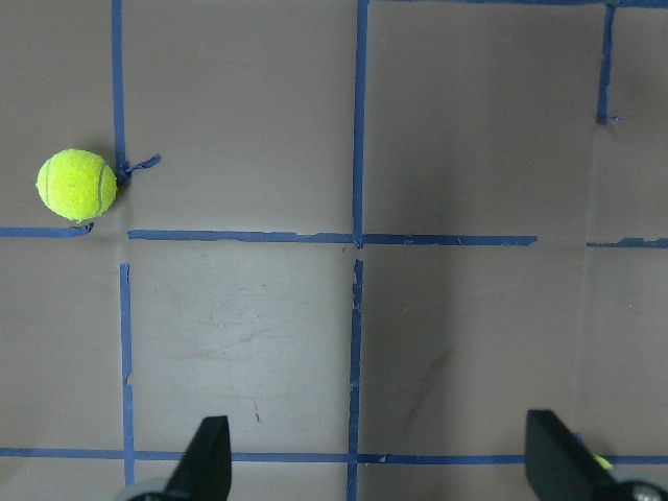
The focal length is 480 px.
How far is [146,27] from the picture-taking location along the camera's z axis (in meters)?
0.470

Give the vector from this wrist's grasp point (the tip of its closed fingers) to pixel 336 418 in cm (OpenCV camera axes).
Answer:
(-1.4, 12.3, 35.9)

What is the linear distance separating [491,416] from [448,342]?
0.315 feet

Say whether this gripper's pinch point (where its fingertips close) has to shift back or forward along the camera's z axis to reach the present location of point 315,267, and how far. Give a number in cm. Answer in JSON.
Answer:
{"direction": "forward", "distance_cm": 33.9}

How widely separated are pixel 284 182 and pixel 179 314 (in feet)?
0.581

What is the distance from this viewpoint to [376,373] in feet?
1.685

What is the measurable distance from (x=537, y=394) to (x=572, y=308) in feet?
0.327

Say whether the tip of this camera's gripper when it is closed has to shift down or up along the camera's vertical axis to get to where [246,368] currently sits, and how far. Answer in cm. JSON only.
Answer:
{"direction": "down", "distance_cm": 6.8}

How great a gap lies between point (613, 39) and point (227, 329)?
48.8 centimetres

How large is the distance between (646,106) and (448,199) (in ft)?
0.719

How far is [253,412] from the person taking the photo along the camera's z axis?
0.517 meters

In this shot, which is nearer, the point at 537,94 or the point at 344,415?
the point at 537,94

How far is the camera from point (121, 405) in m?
0.515

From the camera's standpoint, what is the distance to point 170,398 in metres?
0.515

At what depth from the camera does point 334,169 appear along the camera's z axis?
48.8 centimetres

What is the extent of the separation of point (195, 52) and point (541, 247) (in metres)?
0.400

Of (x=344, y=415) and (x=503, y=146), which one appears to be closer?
(x=503, y=146)

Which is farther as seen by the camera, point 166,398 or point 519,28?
point 166,398

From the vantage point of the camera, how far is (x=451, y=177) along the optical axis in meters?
0.490

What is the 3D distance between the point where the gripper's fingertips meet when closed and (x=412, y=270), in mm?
349

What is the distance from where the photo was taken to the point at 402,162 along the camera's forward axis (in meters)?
0.488

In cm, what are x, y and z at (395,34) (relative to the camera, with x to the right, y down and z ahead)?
(5.5, -21.1, 47.3)

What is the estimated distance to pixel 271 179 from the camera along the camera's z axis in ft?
1.603

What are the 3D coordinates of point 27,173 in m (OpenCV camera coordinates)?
(-0.314, -0.077, 0.485)

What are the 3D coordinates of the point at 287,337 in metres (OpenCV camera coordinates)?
(-0.054, 0.093, 0.508)
